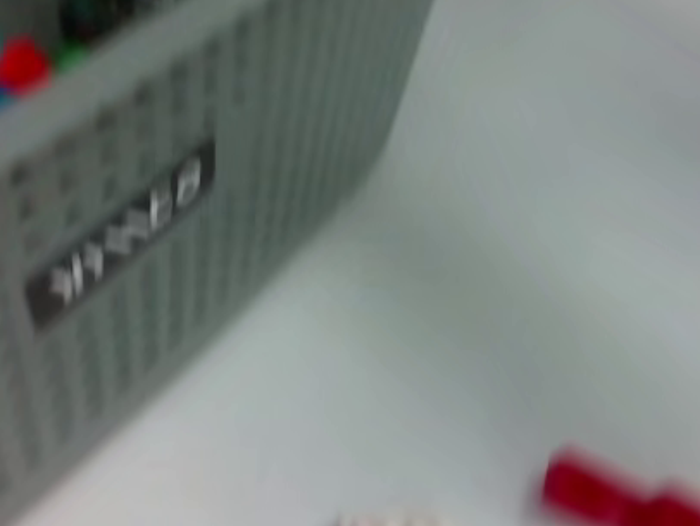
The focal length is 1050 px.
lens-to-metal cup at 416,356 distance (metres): Not found
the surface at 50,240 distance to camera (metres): 0.208
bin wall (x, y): 125,240
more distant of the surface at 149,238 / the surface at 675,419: surface at 675,419
